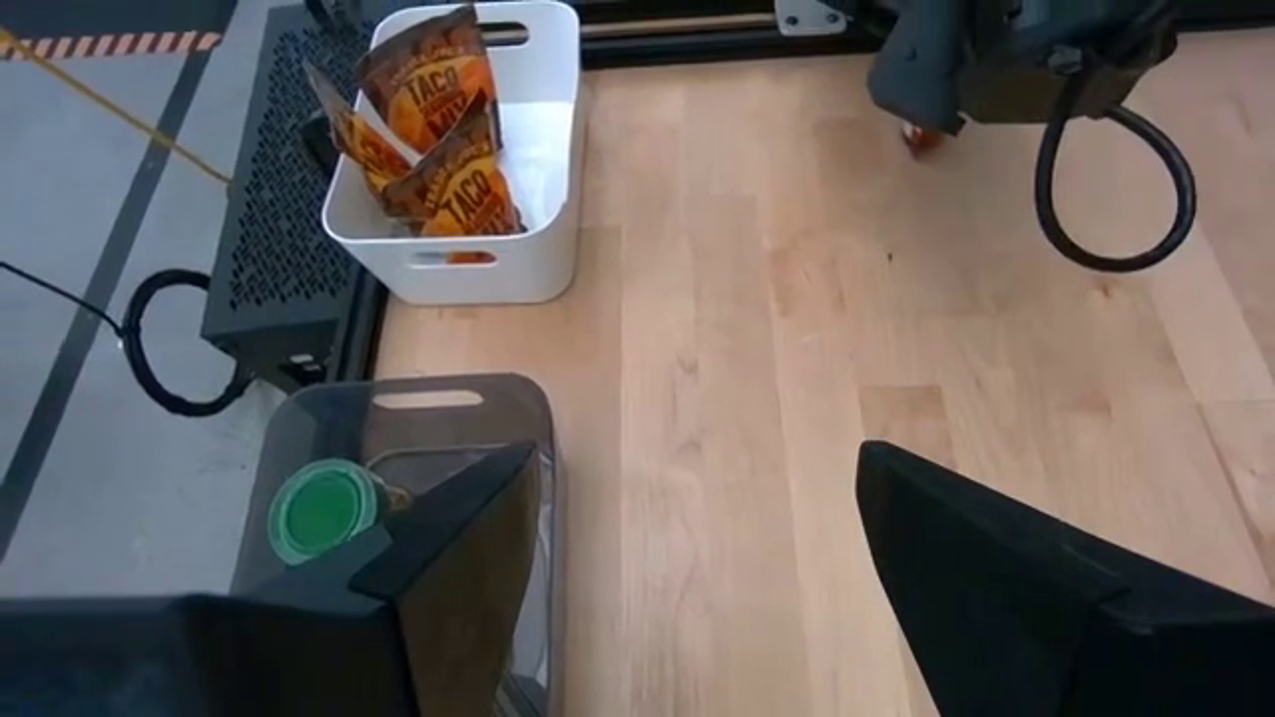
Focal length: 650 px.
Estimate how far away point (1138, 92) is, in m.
0.464
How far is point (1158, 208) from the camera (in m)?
0.421
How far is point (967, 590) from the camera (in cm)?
7.6
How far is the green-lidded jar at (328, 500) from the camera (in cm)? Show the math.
Physical size ≈ 4.7 cm
Edge pixels: (267, 536), (376, 474)
Apparent size = √((376 − 267)² + (536 − 474)²) = 125 px
Distance = focal length × physical size ÷ apparent size = 650 × 4.7 ÷ 125 = 24.4 cm
